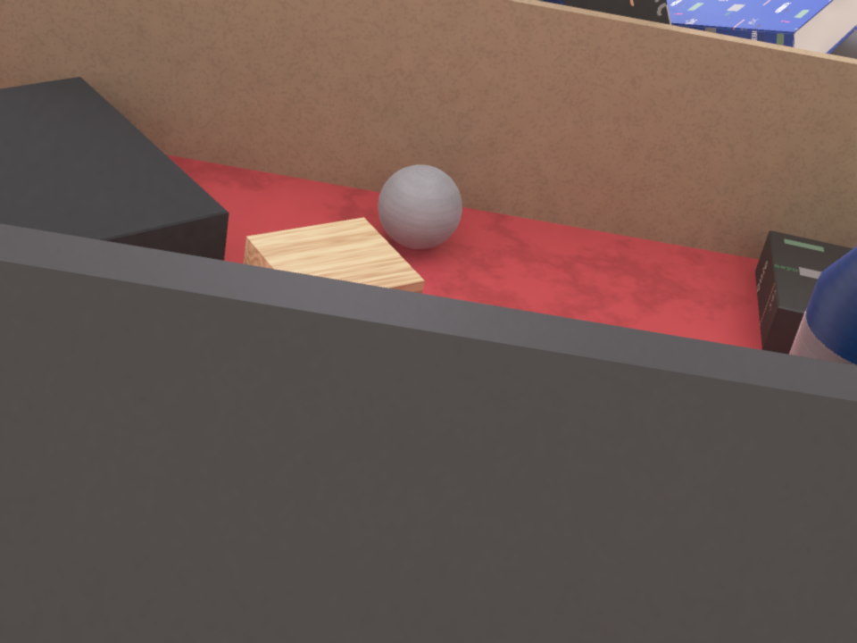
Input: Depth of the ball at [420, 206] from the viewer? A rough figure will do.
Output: 0.72 m
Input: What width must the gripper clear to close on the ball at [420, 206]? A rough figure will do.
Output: 0.04 m
